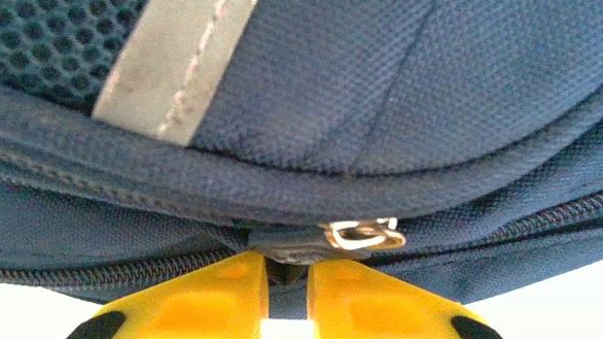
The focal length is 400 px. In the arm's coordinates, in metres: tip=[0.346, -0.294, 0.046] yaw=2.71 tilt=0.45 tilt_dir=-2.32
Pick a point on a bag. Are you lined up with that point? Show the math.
Bag: at (417, 77)
Going straight down, the gripper lands at: (288, 274)
Offset right in the image ~ 0.015 m
Offset up in the image ~ 0.043 m
Image right, in the arm's axes = (cos(yaw), sin(yaw)) = (cos(2.71), sin(2.71)) = (-0.908, 0.418)
Image up, in the arm's axes = (-sin(yaw), cos(yaw)) = (-0.418, -0.908)
Move = offset right * image right + offset up * image up = 0.015 * (-0.908, 0.418) + 0.043 * (-0.418, -0.908) = (-0.032, -0.033) m
Goal = tip + move = (0.346, -0.294) + (-0.032, -0.033) = (0.314, -0.327) m
Length of the move = sqrt((-0.032)**2 + (-0.033)**2) = 0.046 m
Lined up (within 0.02 m)? 0.046 >= 0.02, so no
